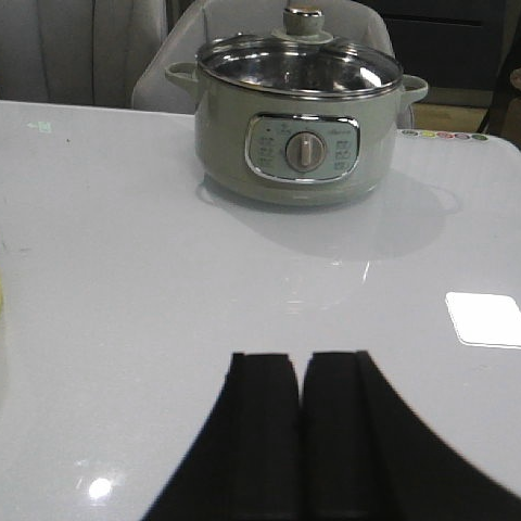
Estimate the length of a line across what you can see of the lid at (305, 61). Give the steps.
Actual span ≈ 23.6 cm
Endpoints: (198, 61), (396, 61)
Span in the image = 396 − 198 = 198 px
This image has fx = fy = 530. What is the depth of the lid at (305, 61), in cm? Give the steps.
Depth = focal length × actual span / span in the image = 530 × 23.6 / 198 = 63.2 cm
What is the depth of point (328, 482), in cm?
8.3
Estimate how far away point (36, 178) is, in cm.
63.5
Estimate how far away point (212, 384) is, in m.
0.40
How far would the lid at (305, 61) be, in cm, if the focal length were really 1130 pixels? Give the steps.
Depth = focal length × actual span / span in the image = 1130 × 23.6 / 198 = 134.7 cm
